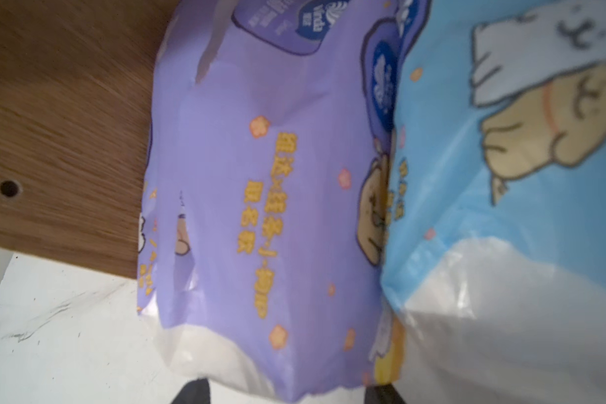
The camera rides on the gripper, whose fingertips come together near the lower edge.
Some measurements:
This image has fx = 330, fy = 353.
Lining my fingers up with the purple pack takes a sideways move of 1.9 centimetres left.
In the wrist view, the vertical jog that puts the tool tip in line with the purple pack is 4.9 centimetres up.
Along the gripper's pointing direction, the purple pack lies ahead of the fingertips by 2.0 centimetres.
